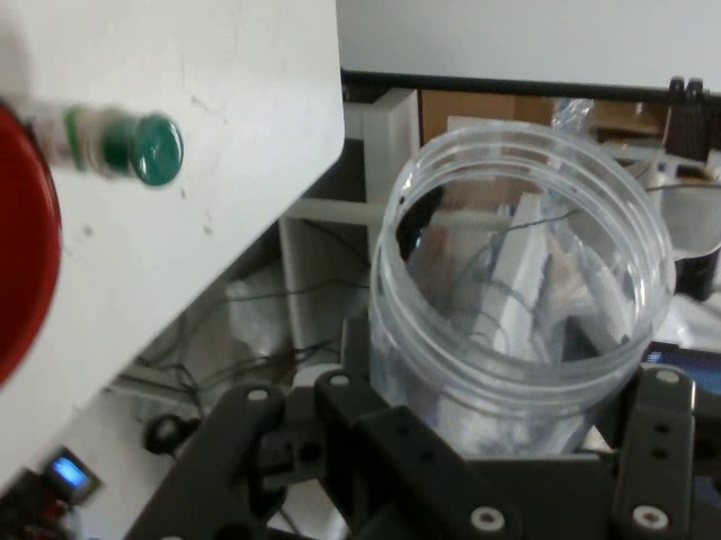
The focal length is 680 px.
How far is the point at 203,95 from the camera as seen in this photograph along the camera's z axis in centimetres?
53.3

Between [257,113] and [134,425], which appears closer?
[257,113]

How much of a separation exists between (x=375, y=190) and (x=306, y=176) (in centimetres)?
57.9

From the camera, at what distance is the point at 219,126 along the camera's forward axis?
22.00 inches

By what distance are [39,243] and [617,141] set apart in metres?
1.754

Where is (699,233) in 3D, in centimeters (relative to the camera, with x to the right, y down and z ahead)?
(111.8, -11.8, 227.8)

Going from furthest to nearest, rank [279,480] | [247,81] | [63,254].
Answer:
1. [247,81]
2. [63,254]
3. [279,480]

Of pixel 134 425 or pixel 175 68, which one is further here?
pixel 134 425

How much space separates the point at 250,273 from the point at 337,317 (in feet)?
0.796

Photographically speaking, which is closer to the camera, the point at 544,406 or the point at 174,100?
the point at 544,406

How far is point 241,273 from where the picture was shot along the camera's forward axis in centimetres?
166.4

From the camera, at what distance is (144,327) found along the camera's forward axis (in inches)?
19.82

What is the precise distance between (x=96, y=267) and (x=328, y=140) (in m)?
0.371

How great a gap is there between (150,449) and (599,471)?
2.374 feet

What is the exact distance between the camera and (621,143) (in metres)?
1.836

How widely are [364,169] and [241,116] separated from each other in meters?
0.819

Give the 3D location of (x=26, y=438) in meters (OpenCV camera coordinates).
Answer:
(-0.201, 0.102, 0.414)

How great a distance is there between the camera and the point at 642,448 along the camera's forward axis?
11.7 centimetres

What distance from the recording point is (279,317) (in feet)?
5.774

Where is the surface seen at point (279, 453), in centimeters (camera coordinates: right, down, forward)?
(-1.6, 3.7, 13.6)

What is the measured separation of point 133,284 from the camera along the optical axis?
1.595 ft

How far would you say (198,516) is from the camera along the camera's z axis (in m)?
0.104

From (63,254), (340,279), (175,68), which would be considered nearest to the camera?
(63,254)
